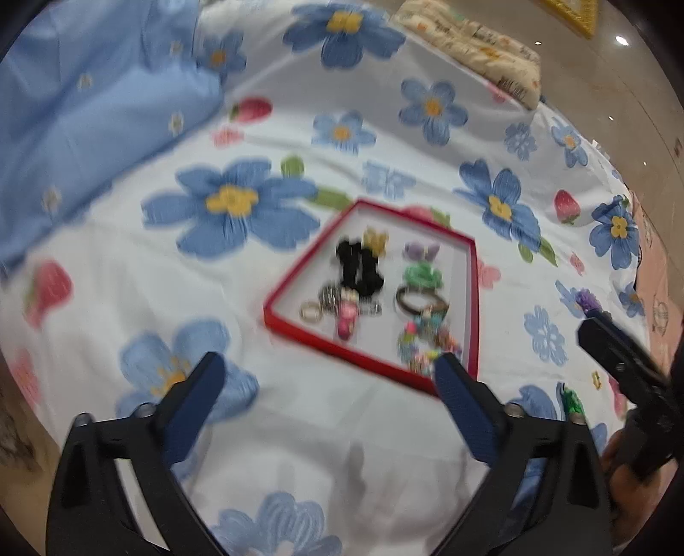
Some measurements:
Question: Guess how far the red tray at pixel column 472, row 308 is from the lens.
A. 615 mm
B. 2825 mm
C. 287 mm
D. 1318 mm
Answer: C. 287 mm

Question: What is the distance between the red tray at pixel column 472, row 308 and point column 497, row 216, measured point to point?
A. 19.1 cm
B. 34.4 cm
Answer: B. 34.4 cm

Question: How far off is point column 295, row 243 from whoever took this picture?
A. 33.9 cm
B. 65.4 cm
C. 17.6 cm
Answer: A. 33.9 cm

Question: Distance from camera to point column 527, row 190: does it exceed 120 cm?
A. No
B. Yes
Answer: A. No

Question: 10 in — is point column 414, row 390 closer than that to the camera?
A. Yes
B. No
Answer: A. Yes

